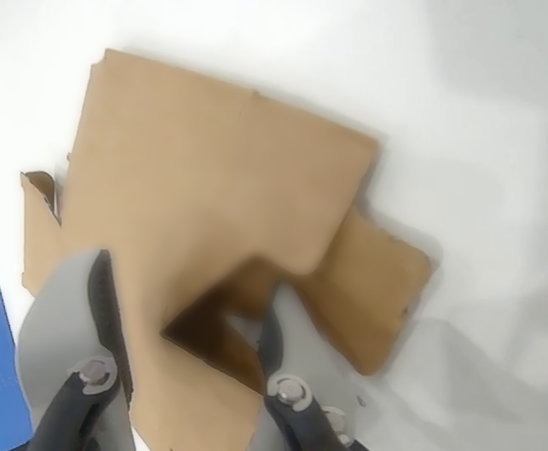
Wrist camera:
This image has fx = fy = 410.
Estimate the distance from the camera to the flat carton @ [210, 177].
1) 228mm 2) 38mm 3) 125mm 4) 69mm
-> 3)
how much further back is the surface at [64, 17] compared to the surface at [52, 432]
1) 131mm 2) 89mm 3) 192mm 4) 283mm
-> 1)
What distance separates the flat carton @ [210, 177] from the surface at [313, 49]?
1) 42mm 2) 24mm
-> 1)
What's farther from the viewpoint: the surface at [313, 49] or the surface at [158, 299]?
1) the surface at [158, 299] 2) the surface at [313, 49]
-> 1)
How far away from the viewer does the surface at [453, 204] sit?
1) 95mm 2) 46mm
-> 1)
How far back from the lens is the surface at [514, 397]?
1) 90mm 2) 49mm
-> 1)
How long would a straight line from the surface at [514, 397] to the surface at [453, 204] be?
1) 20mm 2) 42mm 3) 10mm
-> 2)
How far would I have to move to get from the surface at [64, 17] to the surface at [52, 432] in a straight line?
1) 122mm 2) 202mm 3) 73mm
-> 2)
